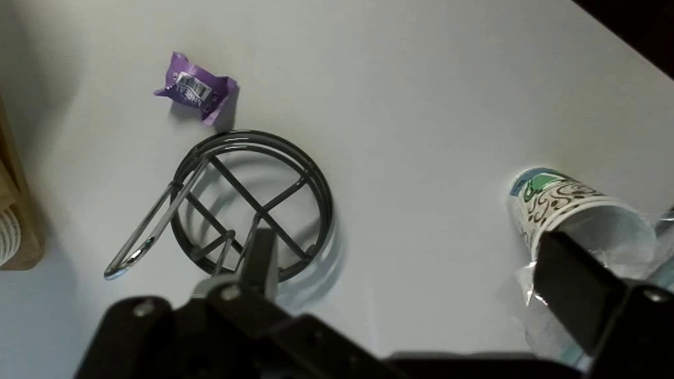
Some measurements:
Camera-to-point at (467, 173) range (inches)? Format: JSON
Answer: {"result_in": 19.1}
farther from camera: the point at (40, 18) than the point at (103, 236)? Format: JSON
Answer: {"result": false}
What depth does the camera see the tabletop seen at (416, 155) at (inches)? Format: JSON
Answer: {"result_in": 18.8}
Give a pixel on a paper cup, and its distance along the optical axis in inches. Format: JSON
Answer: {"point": [561, 202], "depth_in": 15.8}
